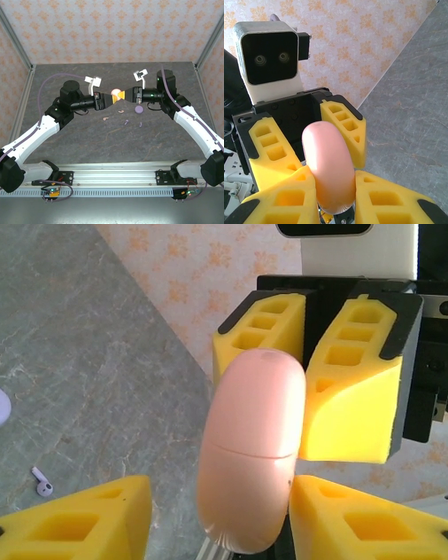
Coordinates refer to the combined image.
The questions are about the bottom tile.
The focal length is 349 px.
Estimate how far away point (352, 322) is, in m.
0.124
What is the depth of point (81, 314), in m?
0.544
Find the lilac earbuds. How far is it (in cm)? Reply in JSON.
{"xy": [43, 484], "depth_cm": 35.6}
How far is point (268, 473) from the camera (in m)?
0.068
